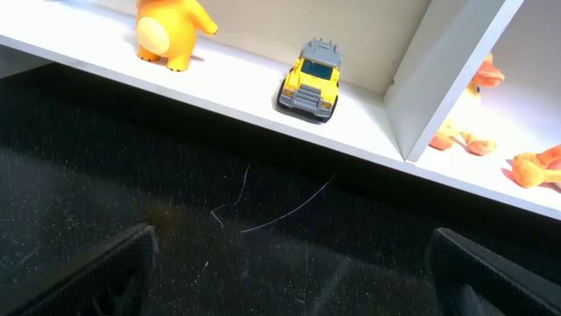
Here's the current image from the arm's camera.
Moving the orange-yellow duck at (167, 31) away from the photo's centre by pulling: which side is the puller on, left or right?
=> left
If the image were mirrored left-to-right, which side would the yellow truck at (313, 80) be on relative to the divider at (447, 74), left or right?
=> right
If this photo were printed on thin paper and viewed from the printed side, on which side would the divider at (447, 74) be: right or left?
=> right
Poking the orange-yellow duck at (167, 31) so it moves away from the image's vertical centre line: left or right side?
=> right
